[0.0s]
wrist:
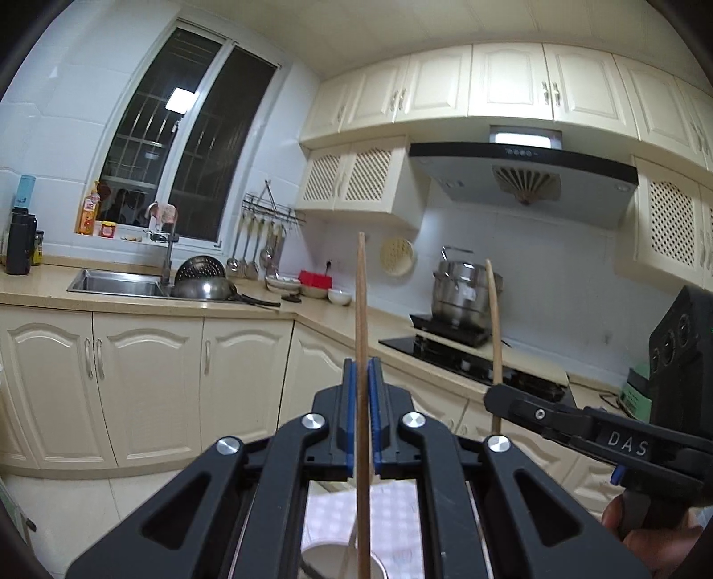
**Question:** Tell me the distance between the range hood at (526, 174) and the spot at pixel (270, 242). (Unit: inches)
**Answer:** Estimated: 57.1 inches.

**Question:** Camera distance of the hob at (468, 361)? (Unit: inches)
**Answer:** The depth is 33.4 inches.

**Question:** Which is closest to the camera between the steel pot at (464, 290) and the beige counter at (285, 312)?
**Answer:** The steel pot, I think.

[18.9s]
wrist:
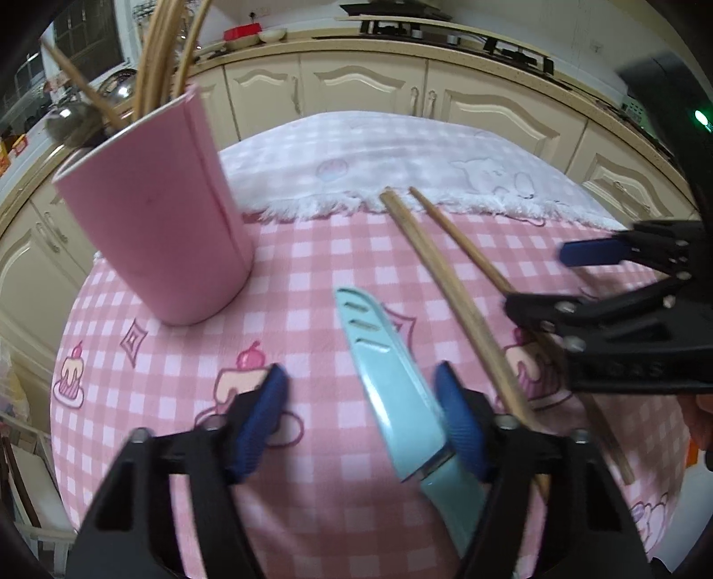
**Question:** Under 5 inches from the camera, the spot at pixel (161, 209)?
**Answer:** Yes.

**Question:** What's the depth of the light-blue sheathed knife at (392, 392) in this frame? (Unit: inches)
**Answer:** Somewhere near 4.3 inches.

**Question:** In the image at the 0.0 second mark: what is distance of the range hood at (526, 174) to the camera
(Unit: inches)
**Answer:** Roughly 33.1 inches from the viewpoint.

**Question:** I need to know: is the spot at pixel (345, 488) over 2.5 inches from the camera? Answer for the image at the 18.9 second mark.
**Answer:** Yes.

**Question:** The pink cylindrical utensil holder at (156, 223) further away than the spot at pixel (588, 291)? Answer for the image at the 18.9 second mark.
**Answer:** No.

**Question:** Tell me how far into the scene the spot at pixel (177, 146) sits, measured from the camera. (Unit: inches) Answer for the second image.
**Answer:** Somewhere near 2.9 inches.

